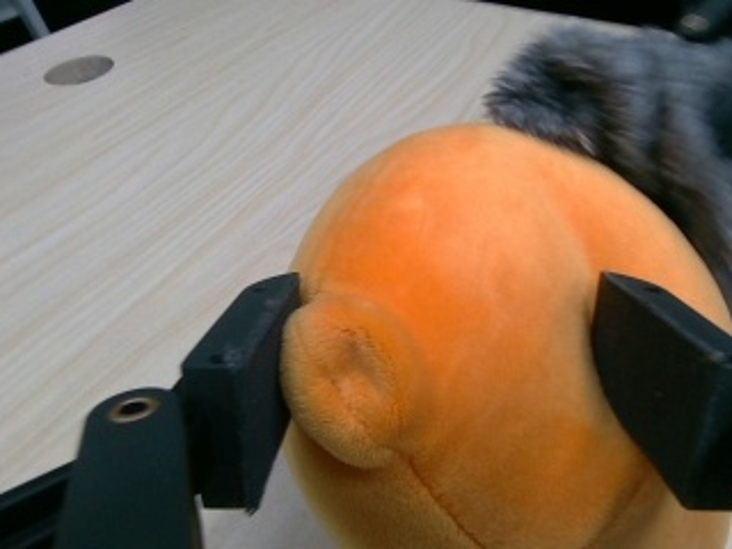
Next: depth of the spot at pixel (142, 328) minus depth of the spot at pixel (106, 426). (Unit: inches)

6.1 inches

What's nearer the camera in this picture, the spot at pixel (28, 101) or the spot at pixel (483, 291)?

The spot at pixel (483, 291)

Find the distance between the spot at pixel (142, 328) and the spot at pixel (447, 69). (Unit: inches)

10.5 inches

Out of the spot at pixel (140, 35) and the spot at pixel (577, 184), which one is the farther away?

The spot at pixel (140, 35)

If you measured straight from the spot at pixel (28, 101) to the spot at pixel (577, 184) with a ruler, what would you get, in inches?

15.8 inches

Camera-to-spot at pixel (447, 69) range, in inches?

14.0 inches

